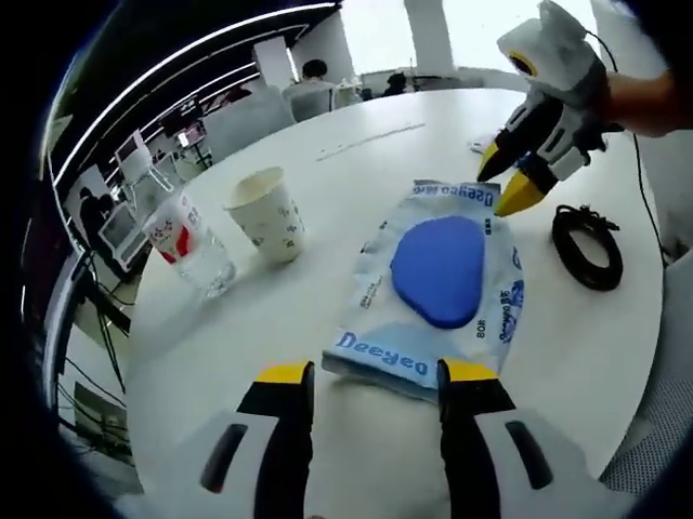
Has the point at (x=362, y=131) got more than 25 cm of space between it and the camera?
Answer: yes
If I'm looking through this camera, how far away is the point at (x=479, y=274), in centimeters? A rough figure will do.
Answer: 16
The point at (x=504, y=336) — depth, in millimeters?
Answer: 129
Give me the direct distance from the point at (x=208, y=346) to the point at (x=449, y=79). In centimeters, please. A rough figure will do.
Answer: 270
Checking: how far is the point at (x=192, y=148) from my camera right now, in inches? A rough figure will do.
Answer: 86
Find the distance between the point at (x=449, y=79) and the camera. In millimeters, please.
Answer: 1664
